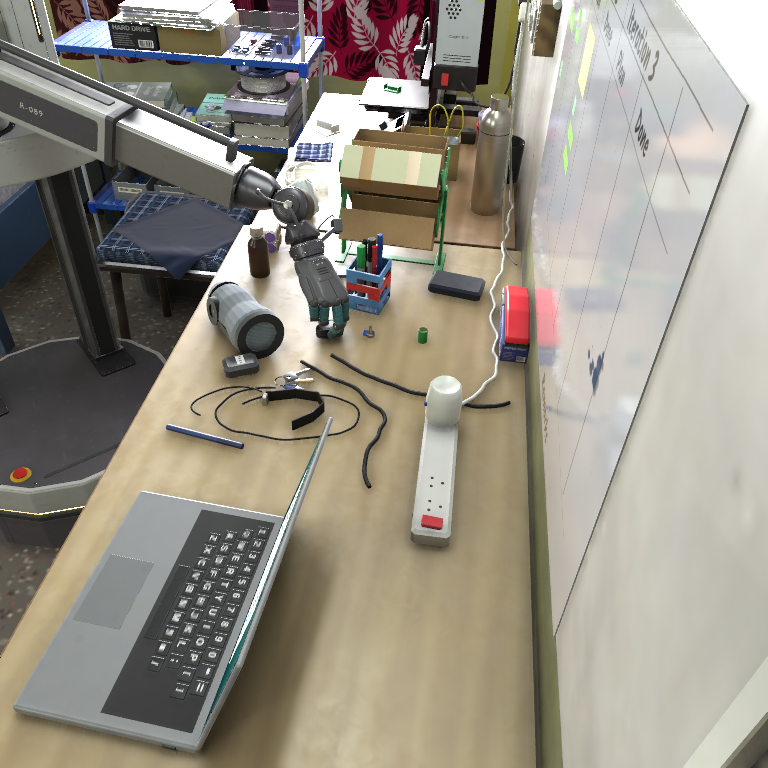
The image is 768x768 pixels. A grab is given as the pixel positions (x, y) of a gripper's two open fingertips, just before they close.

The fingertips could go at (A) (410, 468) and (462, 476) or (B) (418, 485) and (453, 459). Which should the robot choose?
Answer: A

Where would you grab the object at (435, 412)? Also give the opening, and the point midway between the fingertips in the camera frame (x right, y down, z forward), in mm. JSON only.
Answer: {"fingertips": [[411, 472], [460, 478]], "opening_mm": 76, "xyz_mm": [80, 141, 1110]}

